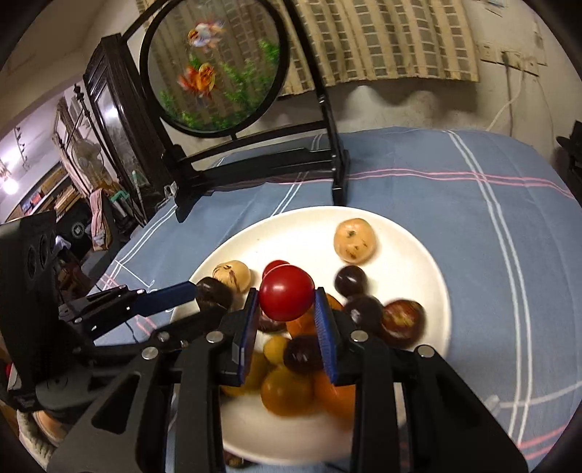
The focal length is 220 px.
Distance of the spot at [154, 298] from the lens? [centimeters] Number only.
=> 14.9
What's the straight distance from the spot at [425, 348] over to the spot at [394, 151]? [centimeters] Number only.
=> 36.7
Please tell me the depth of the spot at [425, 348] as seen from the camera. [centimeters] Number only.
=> 6.5
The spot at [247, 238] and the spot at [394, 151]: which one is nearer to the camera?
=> spot at [247, 238]
